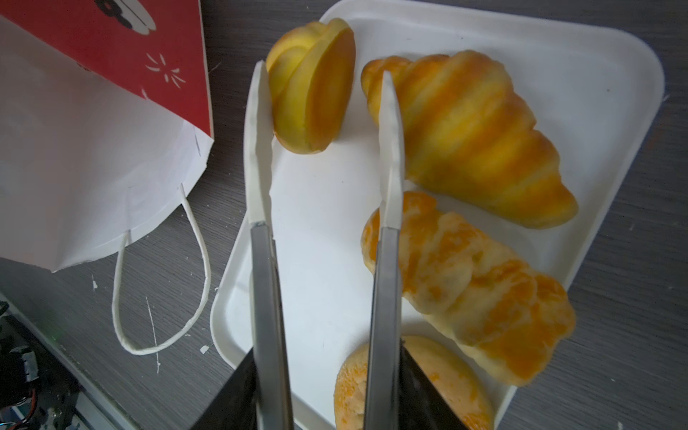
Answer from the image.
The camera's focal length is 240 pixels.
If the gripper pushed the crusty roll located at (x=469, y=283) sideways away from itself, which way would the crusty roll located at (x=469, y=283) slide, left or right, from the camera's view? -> Right
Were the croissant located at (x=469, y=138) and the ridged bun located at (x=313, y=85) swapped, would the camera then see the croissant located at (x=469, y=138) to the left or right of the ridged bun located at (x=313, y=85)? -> Left
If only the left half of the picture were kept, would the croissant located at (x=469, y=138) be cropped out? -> Yes
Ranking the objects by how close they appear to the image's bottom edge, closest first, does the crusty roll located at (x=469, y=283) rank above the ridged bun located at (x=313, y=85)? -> Yes
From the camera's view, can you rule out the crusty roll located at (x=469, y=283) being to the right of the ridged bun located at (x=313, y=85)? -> No
